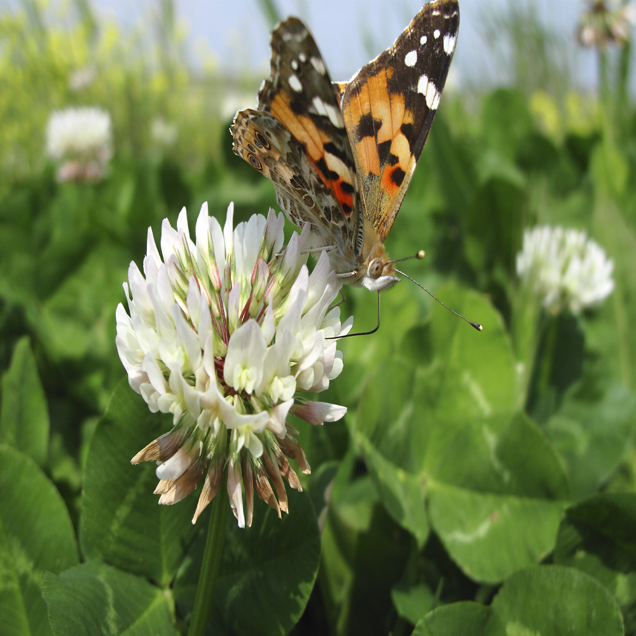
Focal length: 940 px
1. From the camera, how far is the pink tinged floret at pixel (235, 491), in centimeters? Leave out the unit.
8
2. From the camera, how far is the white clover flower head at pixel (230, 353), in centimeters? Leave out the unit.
8
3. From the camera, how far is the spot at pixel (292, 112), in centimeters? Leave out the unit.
9
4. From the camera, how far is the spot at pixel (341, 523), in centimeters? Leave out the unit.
10
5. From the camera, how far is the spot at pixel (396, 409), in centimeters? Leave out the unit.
10
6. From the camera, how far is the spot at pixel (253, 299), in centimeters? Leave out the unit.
8
